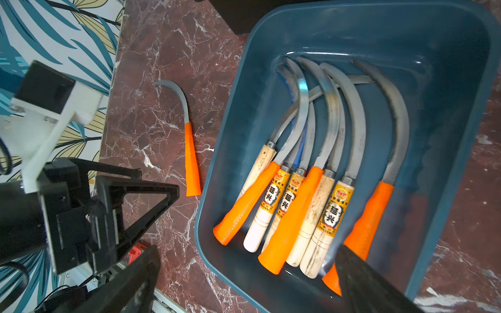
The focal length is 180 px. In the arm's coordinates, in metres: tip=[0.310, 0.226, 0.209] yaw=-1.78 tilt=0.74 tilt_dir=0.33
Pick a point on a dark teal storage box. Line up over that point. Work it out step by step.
Dark teal storage box: at (432, 42)
Spot straight below the gripper: (297, 212)
Gap right in the image ≈ 0.155 m
Gap up in the image ≈ 0.181 m
Image right, in the arm's axes = (cos(yaw), sin(yaw)) = (cos(-1.78), sin(-1.78)) = (-0.208, -0.978)
Image up, in the arm's axes = (-sin(yaw), cos(yaw)) = (0.978, -0.208)
Move = gap right * image right + gap up * image up = 0.155 * (-0.208, -0.978) + 0.181 * (0.978, -0.208) = (0.145, -0.189) m
New position = tip + move = (0.310, 0.226) + (0.145, -0.189) = (0.455, 0.037) m
Distance to move = sqrt(0.145^2 + (-0.189)^2) = 0.238 m
Lined up before the move (within 0.02 m)? 0.238 >= 0.02, so no
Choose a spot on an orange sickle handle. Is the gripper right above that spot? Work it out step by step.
Orange sickle handle: at (225, 230)
Spot straight below the gripper: (297, 212)
Gap right in the image ≈ -0.110 m
Gap up in the image ≈ -0.032 m
Image right, in the arm's axes = (cos(yaw), sin(yaw)) = (cos(-1.78), sin(-1.78)) = (-0.208, -0.978)
Image up, in the arm's axes = (-sin(yaw), cos(yaw)) = (0.978, -0.208)
Move = gap right * image right + gap up * image up = -0.110 * (-0.208, -0.978) + (-0.032) * (0.978, -0.208) = (-0.008, 0.114) m
New position = tip + move = (0.310, 0.226) + (-0.008, 0.114) = (0.302, 0.340) m
Distance to move = sqrt((-0.008)^2 + 0.114^2) = 0.114 m
Lined up (within 0.02 m)? 0.114 >= 0.02, so no
